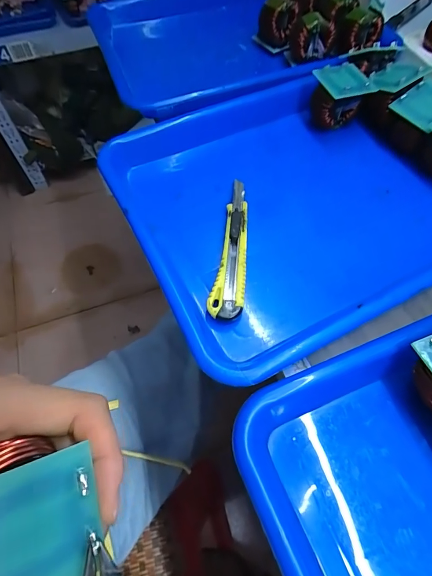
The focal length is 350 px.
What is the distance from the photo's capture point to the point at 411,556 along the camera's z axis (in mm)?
181

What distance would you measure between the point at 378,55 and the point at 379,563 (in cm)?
41.8

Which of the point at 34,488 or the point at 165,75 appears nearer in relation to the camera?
the point at 34,488

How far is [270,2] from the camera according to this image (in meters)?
0.418

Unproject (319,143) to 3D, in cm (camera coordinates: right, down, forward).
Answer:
(11.0, -15.5, 37.2)

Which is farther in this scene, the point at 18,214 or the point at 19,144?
the point at 18,214

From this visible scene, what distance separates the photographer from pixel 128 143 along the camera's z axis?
320 millimetres

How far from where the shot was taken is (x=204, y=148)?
13.89 inches

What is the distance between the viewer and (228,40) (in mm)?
589

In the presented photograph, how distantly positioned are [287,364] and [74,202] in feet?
4.578

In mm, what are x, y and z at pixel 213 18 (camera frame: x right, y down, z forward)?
(-4, -413, 534)

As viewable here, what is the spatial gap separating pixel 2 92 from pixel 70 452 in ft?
4.356

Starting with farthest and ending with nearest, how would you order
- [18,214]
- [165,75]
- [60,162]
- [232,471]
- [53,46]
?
1. [18,214]
2. [60,162]
3. [53,46]
4. [232,471]
5. [165,75]

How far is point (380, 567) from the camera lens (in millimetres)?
178

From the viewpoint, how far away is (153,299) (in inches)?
44.12

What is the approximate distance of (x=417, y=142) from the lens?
324 mm

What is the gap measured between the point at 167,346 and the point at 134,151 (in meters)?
0.306

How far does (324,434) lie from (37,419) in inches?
6.30

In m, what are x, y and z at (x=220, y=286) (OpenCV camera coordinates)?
(0.003, -0.001, 0.254)

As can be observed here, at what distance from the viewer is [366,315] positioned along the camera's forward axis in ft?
0.733

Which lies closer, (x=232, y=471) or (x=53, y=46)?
(x=232, y=471)

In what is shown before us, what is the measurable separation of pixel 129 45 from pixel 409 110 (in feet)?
1.396

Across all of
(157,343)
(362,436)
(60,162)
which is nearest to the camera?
(362,436)
